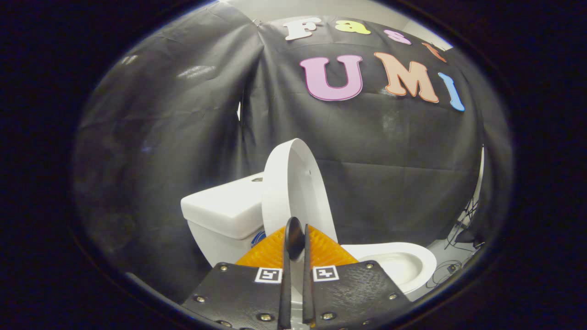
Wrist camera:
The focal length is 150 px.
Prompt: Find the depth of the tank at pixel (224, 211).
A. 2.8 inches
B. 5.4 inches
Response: B.

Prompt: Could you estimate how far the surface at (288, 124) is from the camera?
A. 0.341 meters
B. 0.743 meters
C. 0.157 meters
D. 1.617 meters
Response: B.

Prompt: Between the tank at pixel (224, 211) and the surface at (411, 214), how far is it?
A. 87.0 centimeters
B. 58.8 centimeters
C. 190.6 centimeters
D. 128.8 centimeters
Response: A.

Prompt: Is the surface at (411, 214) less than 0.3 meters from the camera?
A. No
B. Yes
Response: A.

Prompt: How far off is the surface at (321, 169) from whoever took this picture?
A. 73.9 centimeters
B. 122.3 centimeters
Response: A.

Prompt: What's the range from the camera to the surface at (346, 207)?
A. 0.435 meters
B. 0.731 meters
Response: B.

